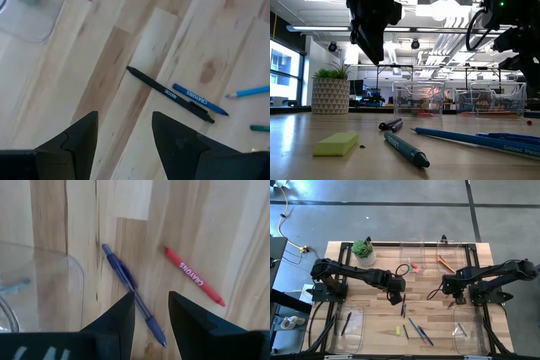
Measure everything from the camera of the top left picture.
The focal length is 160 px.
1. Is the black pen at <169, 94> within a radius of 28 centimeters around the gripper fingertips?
yes
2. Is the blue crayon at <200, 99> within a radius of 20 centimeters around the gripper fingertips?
yes
